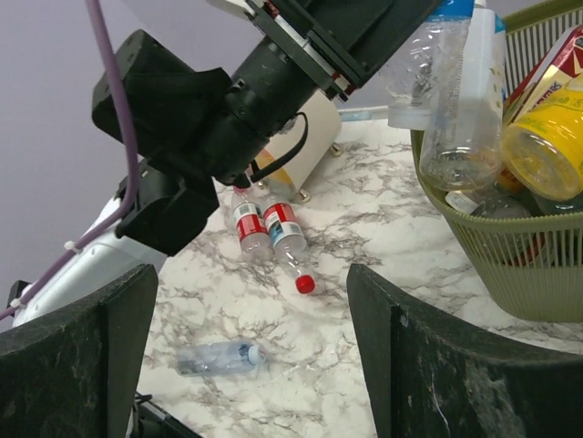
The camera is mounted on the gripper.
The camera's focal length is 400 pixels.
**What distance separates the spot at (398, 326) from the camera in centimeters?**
9.4

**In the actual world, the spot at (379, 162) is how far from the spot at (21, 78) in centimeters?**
71.8

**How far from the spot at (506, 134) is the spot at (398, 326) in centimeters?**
27.3

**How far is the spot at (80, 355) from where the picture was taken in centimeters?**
8.5

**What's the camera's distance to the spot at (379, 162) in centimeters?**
79.9

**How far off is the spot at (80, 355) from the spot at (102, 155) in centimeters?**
88.7

